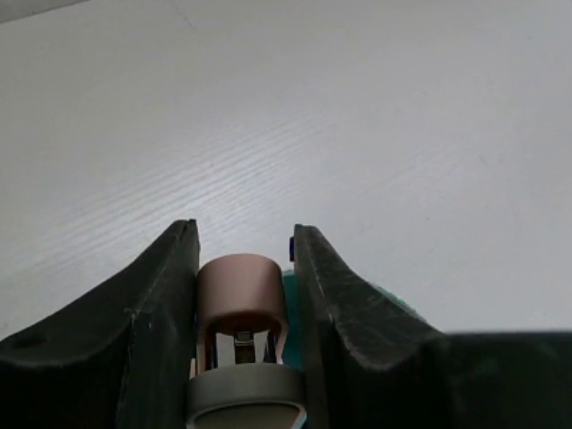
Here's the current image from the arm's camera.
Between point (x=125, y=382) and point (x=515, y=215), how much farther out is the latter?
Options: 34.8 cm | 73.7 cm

34.8 cm

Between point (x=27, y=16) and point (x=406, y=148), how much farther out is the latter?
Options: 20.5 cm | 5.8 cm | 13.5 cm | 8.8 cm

8.8 cm

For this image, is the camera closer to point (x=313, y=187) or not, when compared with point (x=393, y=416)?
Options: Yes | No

No

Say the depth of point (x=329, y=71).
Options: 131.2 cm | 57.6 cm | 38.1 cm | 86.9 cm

38.1 cm

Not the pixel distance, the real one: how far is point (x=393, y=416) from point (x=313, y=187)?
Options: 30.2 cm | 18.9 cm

30.2 cm

